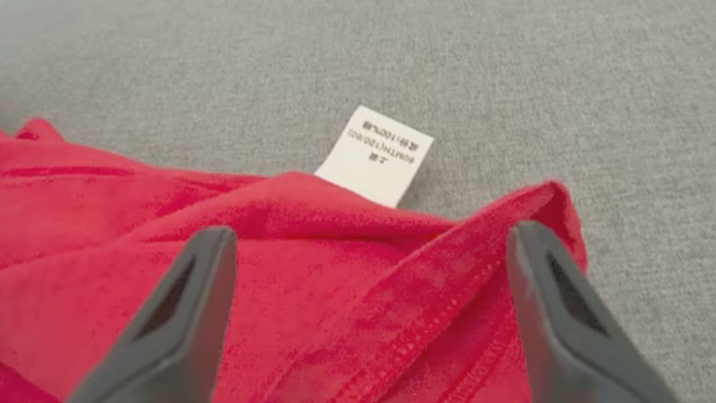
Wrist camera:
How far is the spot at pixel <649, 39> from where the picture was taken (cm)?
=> Approx. 26 cm.
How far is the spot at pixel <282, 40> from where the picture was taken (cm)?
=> Approx. 31 cm.
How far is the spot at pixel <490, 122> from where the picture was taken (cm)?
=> Approx. 24 cm.
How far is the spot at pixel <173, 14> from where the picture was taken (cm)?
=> Approx. 37 cm.
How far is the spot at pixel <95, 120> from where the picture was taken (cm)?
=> Approx. 29 cm.
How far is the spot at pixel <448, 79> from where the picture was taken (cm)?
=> Approx. 26 cm.
